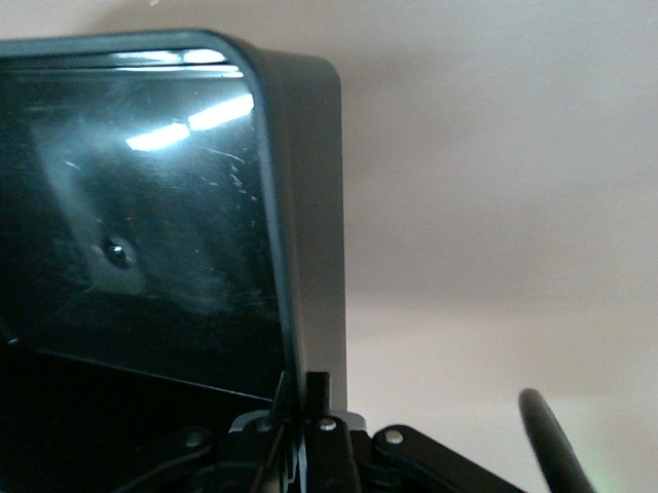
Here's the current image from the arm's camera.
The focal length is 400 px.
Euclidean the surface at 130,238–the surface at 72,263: 6 cm
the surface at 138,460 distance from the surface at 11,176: 25 cm
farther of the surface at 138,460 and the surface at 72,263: The surface at 72,263
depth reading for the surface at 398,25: 26 cm
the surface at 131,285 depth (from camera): 28 cm
